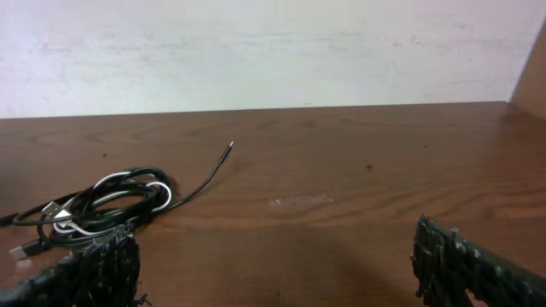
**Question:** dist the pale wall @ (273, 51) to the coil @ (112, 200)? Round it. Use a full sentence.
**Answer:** The direct distance between the pale wall @ (273, 51) and the coil @ (112, 200) works out to 38 centimetres.

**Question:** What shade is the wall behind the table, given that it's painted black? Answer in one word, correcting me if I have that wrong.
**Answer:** White

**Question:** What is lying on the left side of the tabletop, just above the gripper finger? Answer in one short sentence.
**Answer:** It is a bundle of coiled black and white cables.

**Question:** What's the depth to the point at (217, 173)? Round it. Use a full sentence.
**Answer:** Looking through the camera, the point at (217, 173) is about 41 centimetres away.

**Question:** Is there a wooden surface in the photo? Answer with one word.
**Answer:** Yes

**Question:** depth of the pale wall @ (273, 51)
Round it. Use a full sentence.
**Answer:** The picture puts the pale wall @ (273, 51) at a depth of 54 centimetres.

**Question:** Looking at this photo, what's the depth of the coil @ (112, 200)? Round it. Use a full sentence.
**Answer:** Relative to the camera, the coil @ (112, 200) sits at a depth of 36 centimetres.

